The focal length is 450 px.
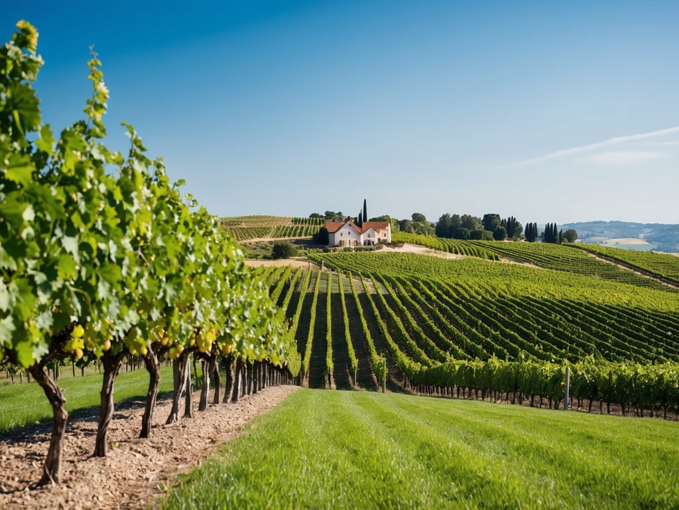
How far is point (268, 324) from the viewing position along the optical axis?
16304mm

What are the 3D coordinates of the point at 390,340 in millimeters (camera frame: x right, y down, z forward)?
(4577, 7780, 41315)

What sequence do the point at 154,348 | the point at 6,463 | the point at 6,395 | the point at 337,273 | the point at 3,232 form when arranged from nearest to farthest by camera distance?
the point at 3,232 < the point at 6,463 < the point at 154,348 < the point at 6,395 < the point at 337,273

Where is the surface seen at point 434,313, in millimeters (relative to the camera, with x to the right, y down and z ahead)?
(10266, 6309, 49397)

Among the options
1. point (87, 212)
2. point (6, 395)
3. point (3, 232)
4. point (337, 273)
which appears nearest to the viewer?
point (3, 232)

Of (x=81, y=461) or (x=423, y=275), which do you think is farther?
(x=423, y=275)

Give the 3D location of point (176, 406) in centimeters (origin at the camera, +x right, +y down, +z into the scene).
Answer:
(-357, 331, 969)

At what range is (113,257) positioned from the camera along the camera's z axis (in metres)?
4.56

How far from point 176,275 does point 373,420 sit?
6.05 m

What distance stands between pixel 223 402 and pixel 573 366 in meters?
22.7

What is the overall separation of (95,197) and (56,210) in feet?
3.54

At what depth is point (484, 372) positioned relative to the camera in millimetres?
30901

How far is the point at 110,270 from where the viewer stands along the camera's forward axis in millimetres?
4319

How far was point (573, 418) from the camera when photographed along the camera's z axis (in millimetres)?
13259

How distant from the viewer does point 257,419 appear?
34.9 feet

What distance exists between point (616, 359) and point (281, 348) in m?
30.4

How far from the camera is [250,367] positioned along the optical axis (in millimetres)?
21387

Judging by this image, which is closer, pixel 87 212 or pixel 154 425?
pixel 87 212

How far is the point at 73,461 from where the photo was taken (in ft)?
19.1

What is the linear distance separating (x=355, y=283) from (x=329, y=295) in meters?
11.3

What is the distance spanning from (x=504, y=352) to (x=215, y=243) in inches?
1302

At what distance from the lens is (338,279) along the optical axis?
224 ft

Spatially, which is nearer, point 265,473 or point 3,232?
point 3,232
